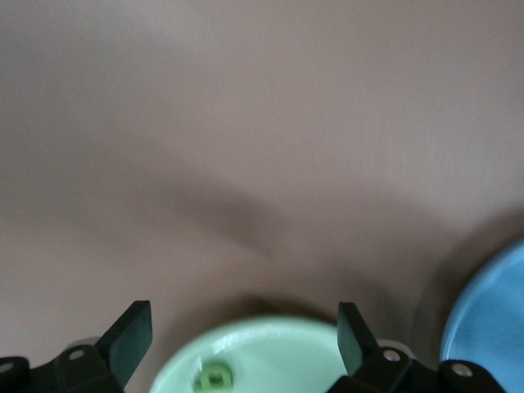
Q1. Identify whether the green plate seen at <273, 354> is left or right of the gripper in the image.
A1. Right

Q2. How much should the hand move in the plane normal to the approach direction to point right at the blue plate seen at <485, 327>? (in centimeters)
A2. Right by 17.3 cm; down by 3.7 cm

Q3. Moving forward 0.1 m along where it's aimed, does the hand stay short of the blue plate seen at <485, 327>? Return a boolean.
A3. False

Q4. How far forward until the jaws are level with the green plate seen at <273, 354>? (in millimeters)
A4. 73 mm

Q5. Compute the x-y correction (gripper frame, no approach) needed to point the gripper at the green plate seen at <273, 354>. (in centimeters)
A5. Right by 1.7 cm; down by 6.3 cm

